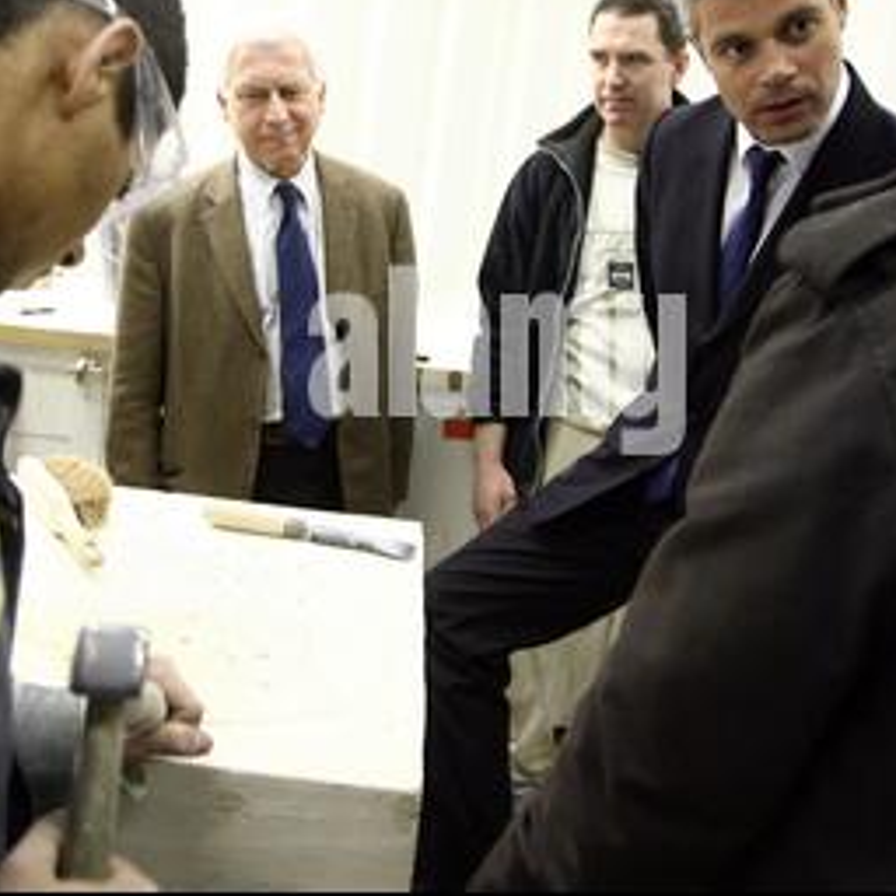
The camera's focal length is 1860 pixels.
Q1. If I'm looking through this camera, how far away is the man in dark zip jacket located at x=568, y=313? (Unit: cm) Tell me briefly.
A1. Roughly 289 centimetres.

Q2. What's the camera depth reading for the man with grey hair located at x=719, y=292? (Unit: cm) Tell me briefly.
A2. Roughly 236 centimetres from the viewpoint.

